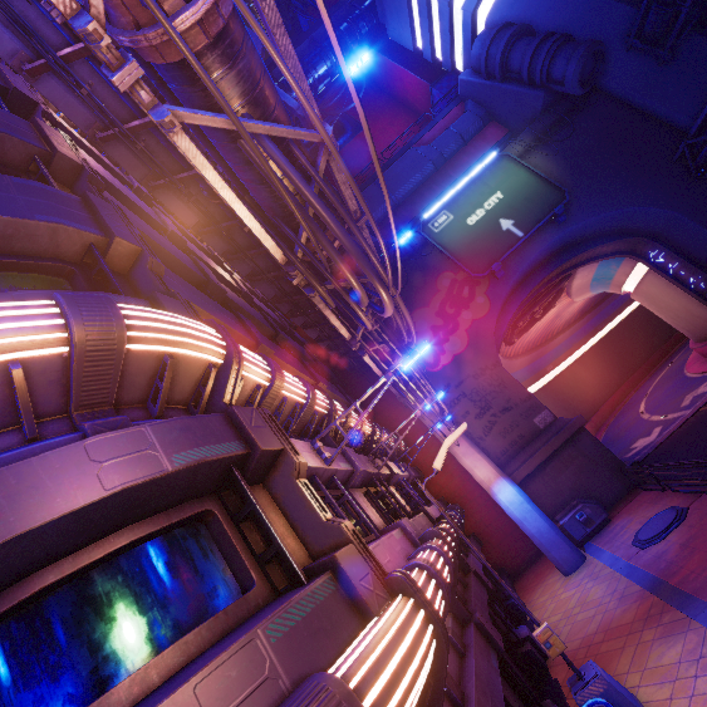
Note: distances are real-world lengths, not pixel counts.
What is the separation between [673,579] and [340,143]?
46.5m

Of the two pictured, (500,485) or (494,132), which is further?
(494,132)

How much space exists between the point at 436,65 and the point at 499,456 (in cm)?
3668

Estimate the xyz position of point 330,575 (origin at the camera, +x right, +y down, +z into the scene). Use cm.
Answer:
(-24, 241, 434)

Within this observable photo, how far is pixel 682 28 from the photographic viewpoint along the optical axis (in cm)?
2243

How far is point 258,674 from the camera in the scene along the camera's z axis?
322 cm

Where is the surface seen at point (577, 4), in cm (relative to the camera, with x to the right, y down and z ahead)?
(1428, -2225, 2576)

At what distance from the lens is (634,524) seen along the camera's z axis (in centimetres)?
1542

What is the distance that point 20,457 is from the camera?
12.9 feet

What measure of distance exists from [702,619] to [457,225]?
22.0 metres

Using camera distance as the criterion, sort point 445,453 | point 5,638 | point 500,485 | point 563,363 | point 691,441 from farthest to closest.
point 563,363, point 691,441, point 500,485, point 445,453, point 5,638

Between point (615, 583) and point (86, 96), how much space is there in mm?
19071

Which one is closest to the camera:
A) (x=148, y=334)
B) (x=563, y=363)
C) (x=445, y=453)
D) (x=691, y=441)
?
(x=148, y=334)

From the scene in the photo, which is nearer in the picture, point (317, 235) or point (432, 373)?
point (317, 235)

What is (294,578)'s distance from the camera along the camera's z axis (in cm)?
459

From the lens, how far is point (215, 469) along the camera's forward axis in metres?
4.67

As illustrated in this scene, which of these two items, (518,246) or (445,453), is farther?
(518,246)

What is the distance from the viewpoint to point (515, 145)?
26436 millimetres

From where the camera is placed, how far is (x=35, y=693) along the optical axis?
3.21m

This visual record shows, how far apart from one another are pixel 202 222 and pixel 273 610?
10.9 meters

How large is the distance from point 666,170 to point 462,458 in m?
21.0

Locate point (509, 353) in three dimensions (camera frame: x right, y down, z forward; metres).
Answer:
(15.86, 0.03, 40.76)

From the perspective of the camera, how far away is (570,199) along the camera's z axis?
81.1ft
